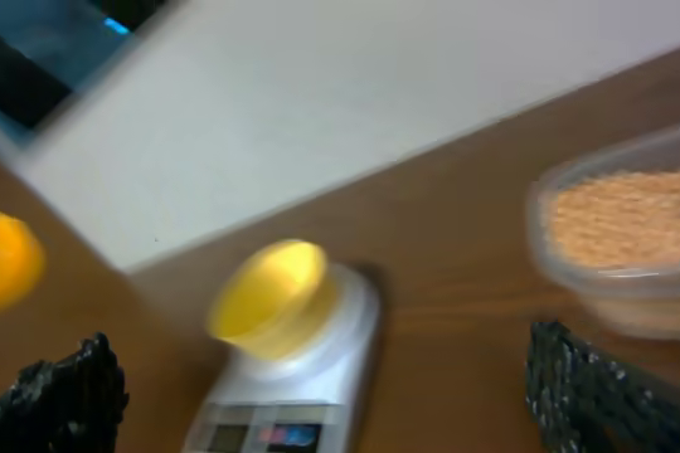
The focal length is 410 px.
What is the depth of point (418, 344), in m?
0.33
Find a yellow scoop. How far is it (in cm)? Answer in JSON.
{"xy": [275, 303], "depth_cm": 41.8}
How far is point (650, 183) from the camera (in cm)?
24.6
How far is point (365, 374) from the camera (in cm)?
32.5
